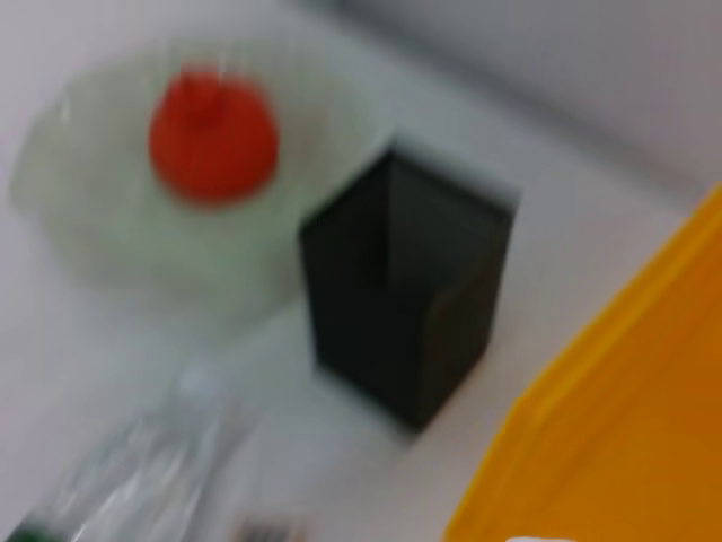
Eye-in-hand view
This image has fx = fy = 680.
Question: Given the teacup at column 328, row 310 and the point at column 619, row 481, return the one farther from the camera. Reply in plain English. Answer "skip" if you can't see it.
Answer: skip

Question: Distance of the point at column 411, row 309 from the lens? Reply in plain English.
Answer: 288 millimetres or so.

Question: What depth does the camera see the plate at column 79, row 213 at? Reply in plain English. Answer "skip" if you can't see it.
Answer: Estimated at 435 millimetres.

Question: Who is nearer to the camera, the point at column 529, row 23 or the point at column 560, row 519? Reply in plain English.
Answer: It's the point at column 560, row 519.

